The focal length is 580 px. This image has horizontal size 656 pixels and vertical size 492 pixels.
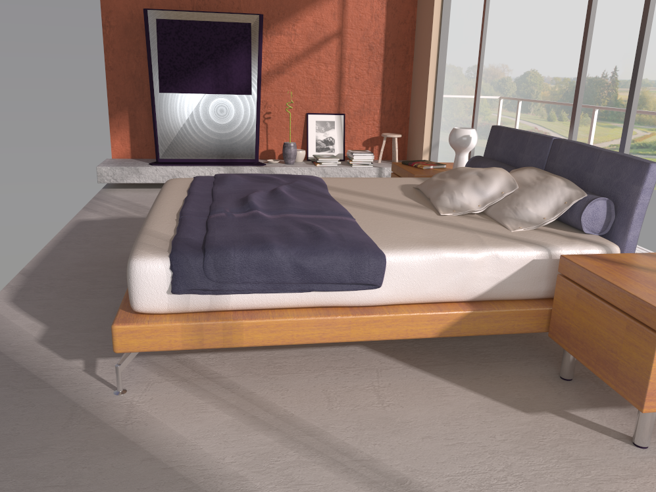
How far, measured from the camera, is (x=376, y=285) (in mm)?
2468

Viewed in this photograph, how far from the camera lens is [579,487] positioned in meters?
1.94

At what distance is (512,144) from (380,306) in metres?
1.93

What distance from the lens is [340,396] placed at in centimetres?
243

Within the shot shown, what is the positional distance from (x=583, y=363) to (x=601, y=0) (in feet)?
70.1

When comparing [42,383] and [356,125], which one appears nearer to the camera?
[42,383]

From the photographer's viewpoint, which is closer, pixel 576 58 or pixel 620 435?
pixel 620 435

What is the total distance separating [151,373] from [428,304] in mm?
1261

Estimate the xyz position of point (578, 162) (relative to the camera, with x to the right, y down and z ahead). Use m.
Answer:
(1.37, -0.46, 3.20)

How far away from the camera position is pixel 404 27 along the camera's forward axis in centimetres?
678

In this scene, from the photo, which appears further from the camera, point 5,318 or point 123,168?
point 123,168

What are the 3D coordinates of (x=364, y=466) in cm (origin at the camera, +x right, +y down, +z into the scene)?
(13, 76, 200)

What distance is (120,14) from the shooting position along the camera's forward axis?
6227 mm

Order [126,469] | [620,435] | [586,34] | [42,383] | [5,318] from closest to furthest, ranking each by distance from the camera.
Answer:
[126,469] → [620,435] → [42,383] → [5,318] → [586,34]

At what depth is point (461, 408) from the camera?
237cm

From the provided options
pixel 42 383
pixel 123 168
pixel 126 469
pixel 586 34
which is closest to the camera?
pixel 126 469

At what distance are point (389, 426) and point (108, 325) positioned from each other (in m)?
1.60

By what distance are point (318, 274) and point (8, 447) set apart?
1.28 m

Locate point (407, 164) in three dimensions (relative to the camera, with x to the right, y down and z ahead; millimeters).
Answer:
(662, -681, 4853)

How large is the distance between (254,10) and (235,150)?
158cm

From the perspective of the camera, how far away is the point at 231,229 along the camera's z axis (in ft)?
8.61

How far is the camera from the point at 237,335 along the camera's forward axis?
241cm

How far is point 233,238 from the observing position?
249cm
